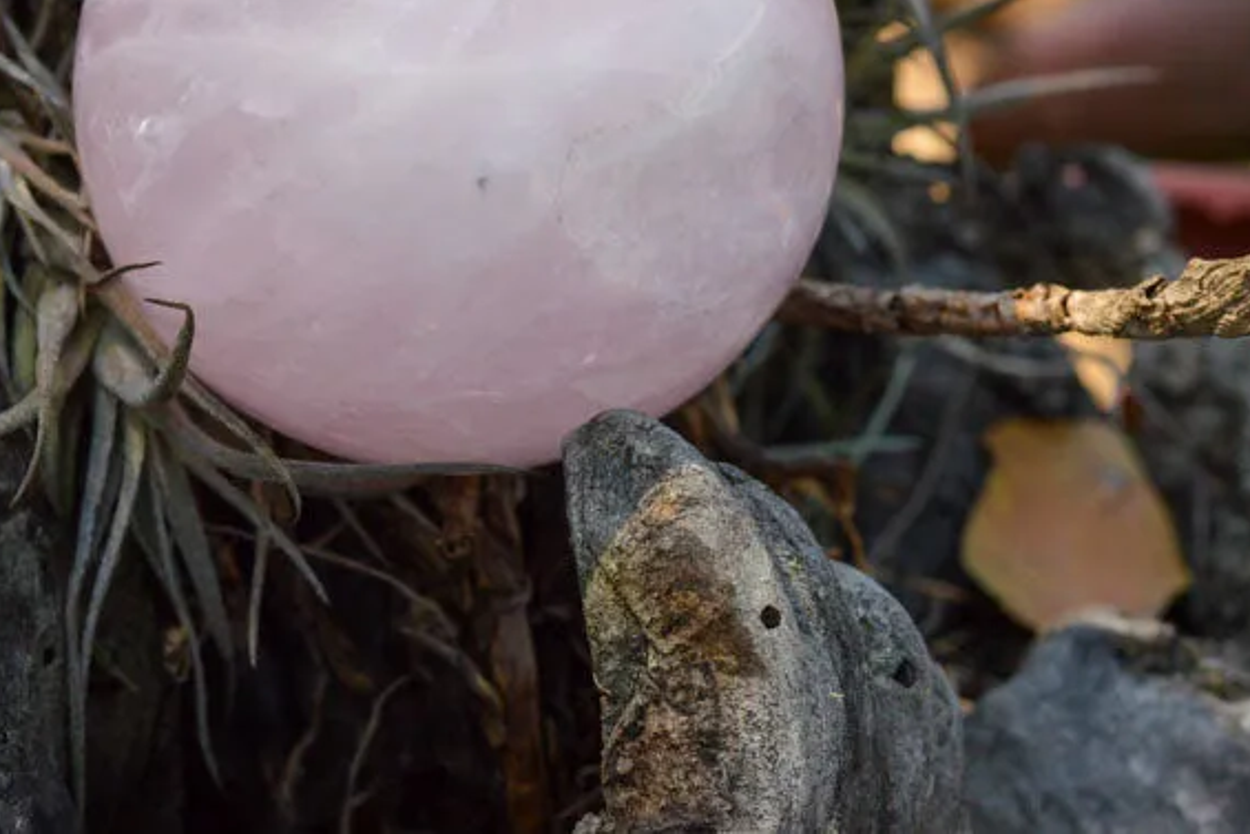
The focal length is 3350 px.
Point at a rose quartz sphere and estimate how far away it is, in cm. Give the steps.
Location: (459, 89)
Endpoints: (76, 82), (841, 96)
Apparent size = sqrt((841 - 76)**2 + (96 - 82)**2) = 765 px
Real size ~ 6.3 cm
Distance = focal length * real size / apparent size = 3350 * 6.3 / 765 = 27.6 cm
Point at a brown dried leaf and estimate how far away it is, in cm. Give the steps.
Location: (1071, 525)
Endpoints: (985, 445), (1167, 602)
Apparent size = sqrt((1167 - 985)**2 + (602 - 445)**2) = 240 px
Real size ~ 2.6 cm
Distance = focal length * real size / apparent size = 3350 * 2.6 / 240 = 36.3 cm
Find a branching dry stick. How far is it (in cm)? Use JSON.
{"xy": [1138, 306], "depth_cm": 26.1}
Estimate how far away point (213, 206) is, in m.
0.28
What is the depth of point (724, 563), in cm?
26.2
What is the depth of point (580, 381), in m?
0.28
